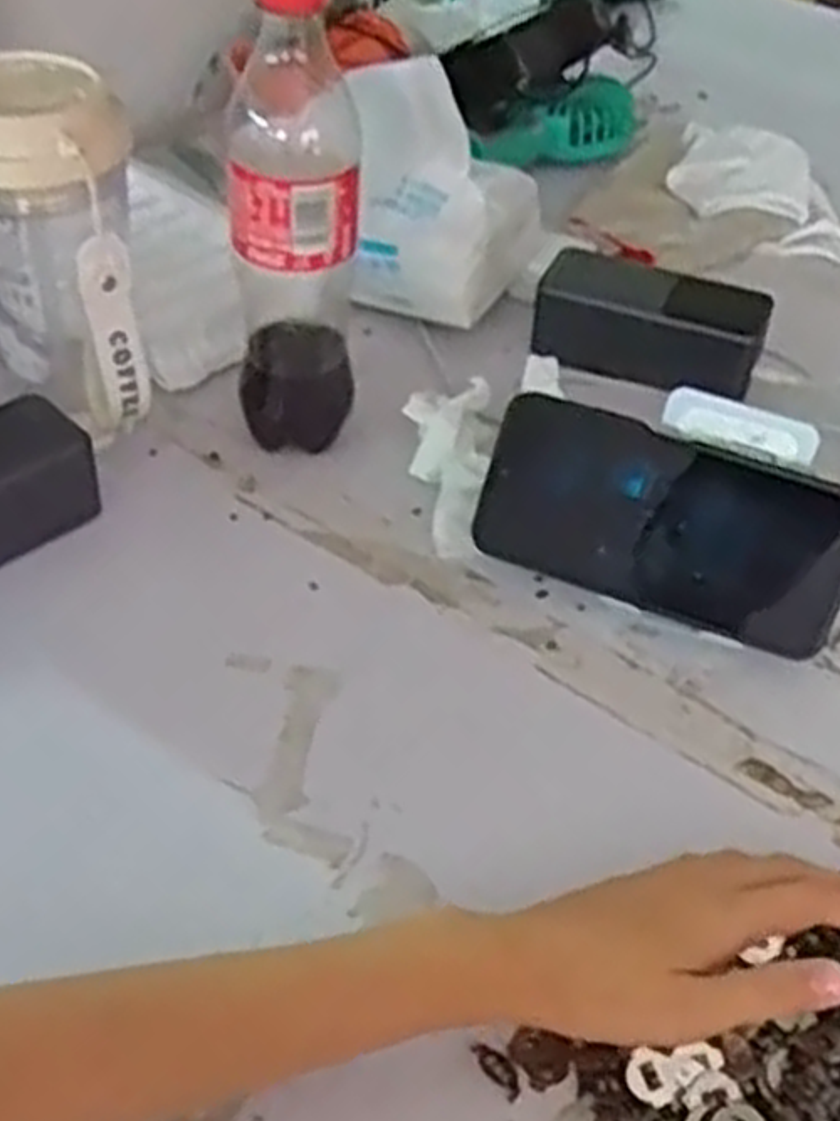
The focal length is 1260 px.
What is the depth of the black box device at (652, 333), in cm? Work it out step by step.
Opposite edges: (535, 294), (762, 351)
True size ≈ 13.7 cm
Apparent size = √((762 − 535)² + (351 − 294)²) = 234 px
Depth = focal length × true size / apparent size = 1260 × 13.7 / 234 = 73.8 cm
